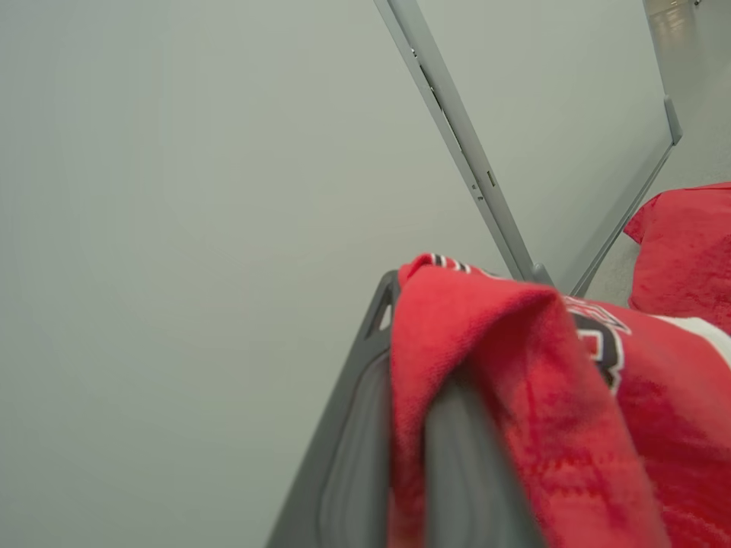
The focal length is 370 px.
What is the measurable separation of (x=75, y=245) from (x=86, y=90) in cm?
15.8

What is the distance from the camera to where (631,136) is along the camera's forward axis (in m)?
1.003

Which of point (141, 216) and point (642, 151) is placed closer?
point (141, 216)

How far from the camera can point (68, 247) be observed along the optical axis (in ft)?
1.273

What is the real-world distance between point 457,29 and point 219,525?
0.870 meters

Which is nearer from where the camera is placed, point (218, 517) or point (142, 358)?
point (142, 358)

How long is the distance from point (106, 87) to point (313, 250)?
0.965 ft

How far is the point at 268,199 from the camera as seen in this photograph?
0.496 metres

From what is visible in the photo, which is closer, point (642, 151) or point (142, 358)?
point (142, 358)

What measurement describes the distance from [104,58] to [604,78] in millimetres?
1089

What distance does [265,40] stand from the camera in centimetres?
46.6

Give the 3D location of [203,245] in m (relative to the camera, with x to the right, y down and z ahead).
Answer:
(-0.193, -0.035, 0.459)

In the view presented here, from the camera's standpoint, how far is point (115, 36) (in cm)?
38.4

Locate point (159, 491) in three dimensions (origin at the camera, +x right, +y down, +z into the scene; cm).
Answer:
(-24.9, 26.4, 46.4)

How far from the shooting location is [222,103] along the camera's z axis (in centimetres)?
45.0

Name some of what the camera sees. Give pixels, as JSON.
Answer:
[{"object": "cloth", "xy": [554, 427]}]

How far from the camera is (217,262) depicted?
47.1cm

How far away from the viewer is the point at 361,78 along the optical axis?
1.808ft
